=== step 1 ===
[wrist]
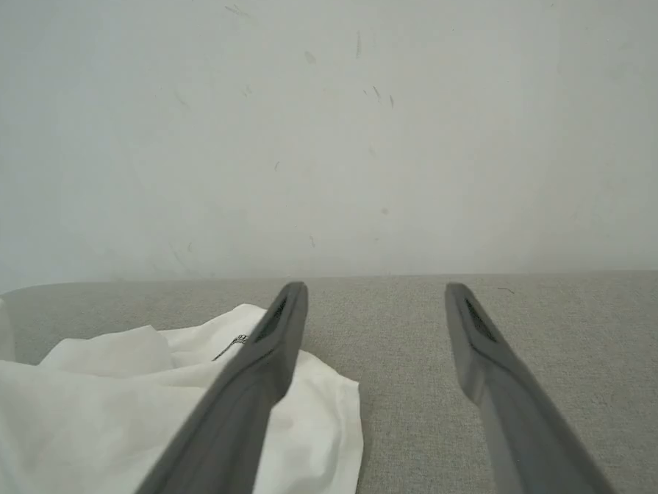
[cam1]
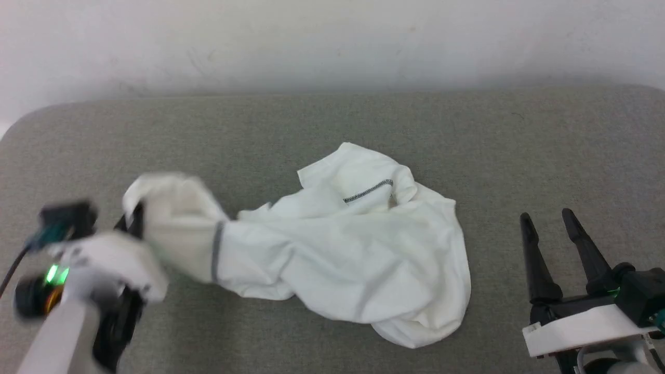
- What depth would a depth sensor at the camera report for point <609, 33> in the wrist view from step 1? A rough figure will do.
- 36 cm
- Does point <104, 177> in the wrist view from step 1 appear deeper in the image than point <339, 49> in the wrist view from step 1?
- yes
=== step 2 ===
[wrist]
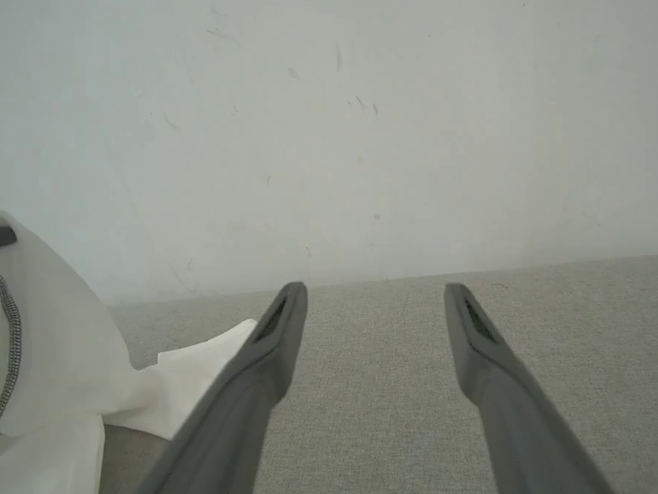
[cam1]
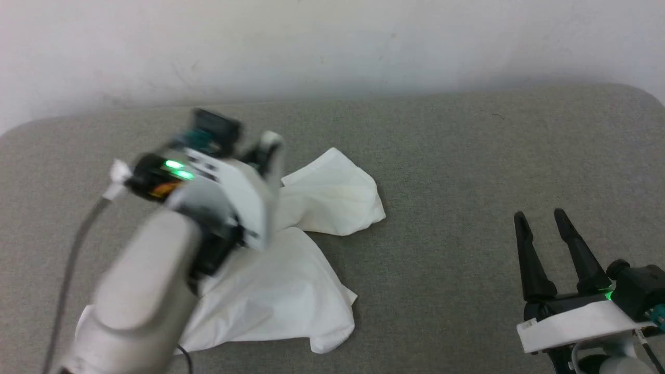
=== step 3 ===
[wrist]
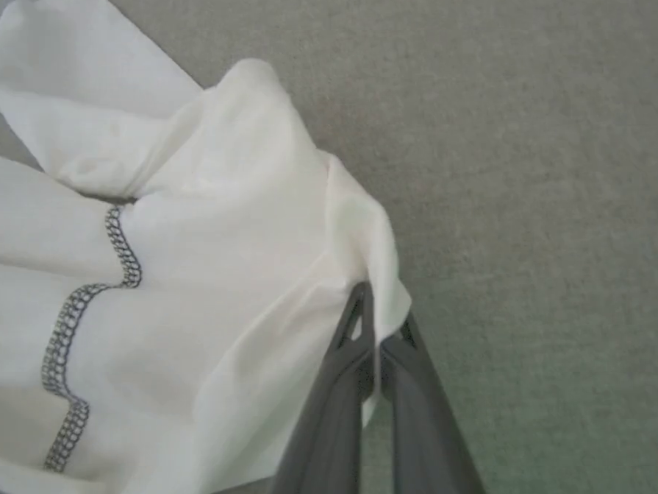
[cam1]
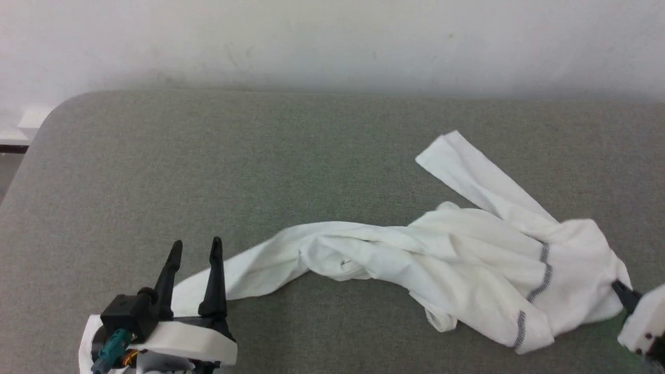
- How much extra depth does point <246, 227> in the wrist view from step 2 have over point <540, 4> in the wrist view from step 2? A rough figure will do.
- 24 cm
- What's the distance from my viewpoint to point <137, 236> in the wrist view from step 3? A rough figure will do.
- 17 cm
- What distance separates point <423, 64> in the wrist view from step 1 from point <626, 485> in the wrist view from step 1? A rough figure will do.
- 45 cm
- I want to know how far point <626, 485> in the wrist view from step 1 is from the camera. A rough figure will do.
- 19 cm
